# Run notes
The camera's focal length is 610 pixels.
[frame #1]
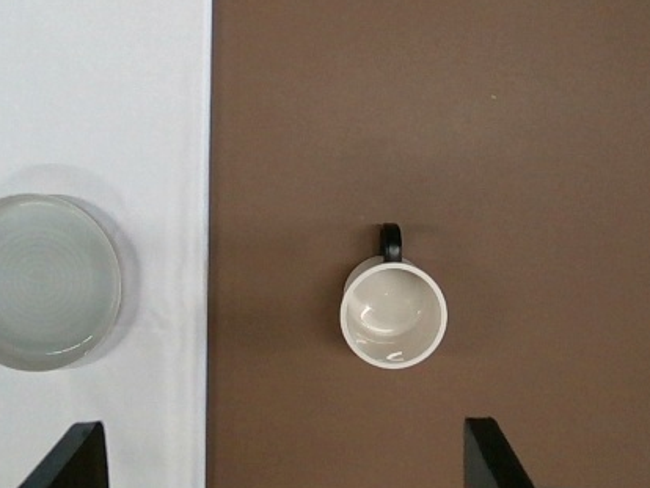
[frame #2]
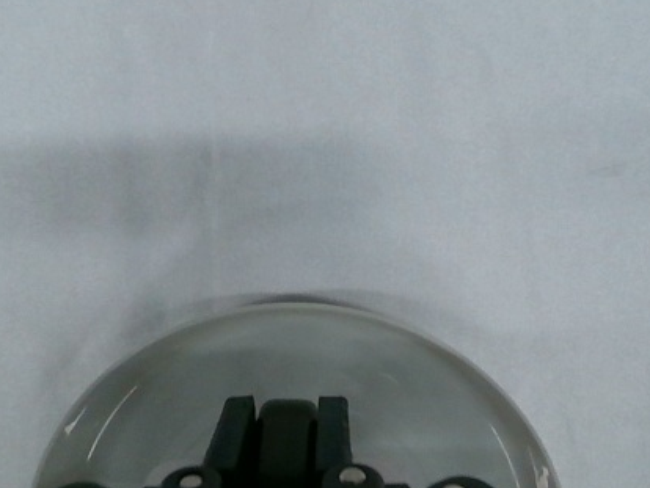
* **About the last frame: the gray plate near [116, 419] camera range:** 19.6 centimeters
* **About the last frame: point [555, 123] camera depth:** 19.3 centimeters
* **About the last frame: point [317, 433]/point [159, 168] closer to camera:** Point [317, 433]
